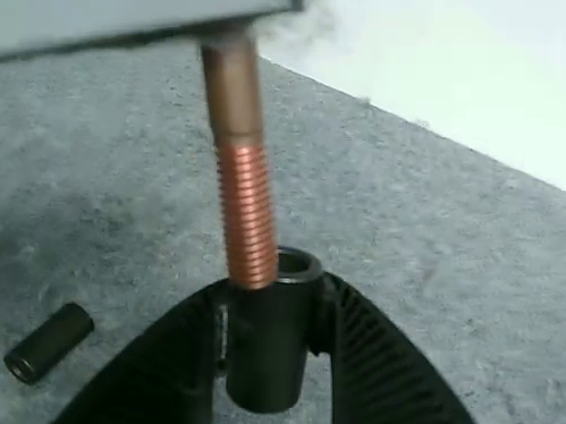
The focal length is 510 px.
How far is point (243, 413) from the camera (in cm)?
22.0
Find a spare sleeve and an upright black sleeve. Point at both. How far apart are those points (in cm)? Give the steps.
Spare sleeve: pixel (49, 341), depth ≈ 22.0 cm
Upright black sleeve: pixel (268, 354), depth ≈ 11.8 cm
Gap in the image plane ≈ 10.4 cm
Depth gap = 22.0 − 11.8 = 10.2 cm
Total distance = √(gap in the image plane² + depth gap²) = √(10.4² + 10.2²) = 14.6 cm
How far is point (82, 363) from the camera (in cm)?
22.6
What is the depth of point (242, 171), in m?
0.10
